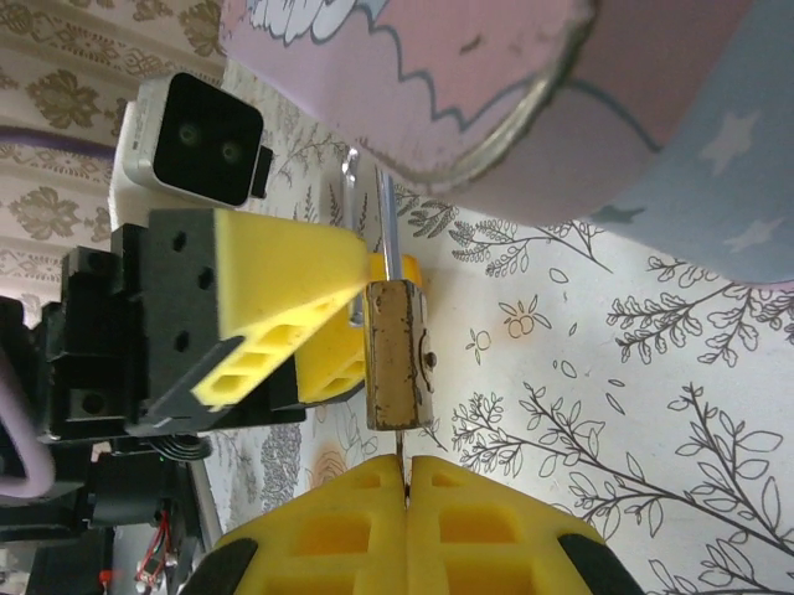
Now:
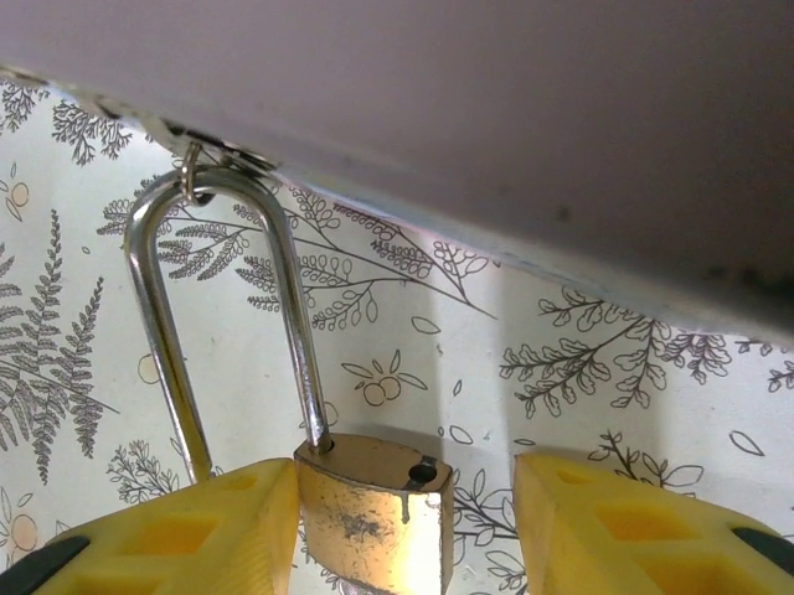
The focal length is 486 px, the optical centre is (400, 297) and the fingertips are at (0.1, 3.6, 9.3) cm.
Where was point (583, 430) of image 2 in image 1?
[669, 379]
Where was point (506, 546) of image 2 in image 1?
[586, 470]
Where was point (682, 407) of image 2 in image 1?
[771, 371]
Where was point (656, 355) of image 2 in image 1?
[752, 315]
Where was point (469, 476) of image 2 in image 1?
[569, 405]
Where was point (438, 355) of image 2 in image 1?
[563, 301]
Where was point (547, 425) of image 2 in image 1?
[638, 371]
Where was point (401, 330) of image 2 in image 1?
[541, 279]
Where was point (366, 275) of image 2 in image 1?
[525, 235]
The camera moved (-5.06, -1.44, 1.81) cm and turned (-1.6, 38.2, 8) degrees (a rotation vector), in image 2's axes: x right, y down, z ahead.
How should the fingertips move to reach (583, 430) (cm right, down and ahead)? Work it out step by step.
Match in image 1: (669, 379)
Lens distortion: small
Corrected for the turn = (669, 379) rotated by (1.6, -38.2, -8) degrees = (328, 344)
Shift in x = 328 - 583 = -255 px
Pixels from centre = 328 - 400 = -72 px
Depth = (focal length · move right - pixels from centre · move ahead) / shift = (486 · (-5.06) - (-72) · 1.81) / (-255) = (-2459.16 - (-130.32)) / (-255) = -2328.84 / (-255) = 9.1 cm
Right of the camera = (x - centre x) · depth / focal length = (583 - 400) · 9.1 / 486 = 3.4 cm
Down from the camera = (y - centre y) · depth / focal length = (430 - 297) · 9.1 / 486 = 2.5 cm
Offset = (right, down, depth) - fingertips = (3.4, 2.5, 9.1) - (0.1, 3.6, 9.3) = (3.3, -1.1, -0.2) cm
Is that point where the fingertips would close? maybe
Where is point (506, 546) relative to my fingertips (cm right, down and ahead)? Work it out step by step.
Match in image 1: (586, 470)
Lens distortion: small
Corrected for the turn = (586, 470) rotated by (1.6, -38.2, -8) degrees = (271, 445)
Shift in x = 271 - 506 = -235 px
Pixels from centre = 271 - 400 = -129 px
Depth = (focal length · move right - pixels from centre · move ahead) / shift = (486 · (-5.06) - (-129) · 1.81) / (-235) = (-2459.16 - (-233.49)) / (-235) = -2225.67 / (-235) = 9.5 cm
Right of the camera = (x - centre x) · depth / focal length = (506 - 400) · 9.5 / 486 = 2.1 cm
Down from the camera = (y - centre y) · depth / focal length = (546 - 297) · 9.5 / 486 = 4.9 cm
Offset = (right, down, depth) - fingertips = (2.1, 4.9, 9.5) - (0.1, 3.6, 9.3) = (2.0, 1.3, 0.2) cm
Is that point where the fingertips would close? maybe
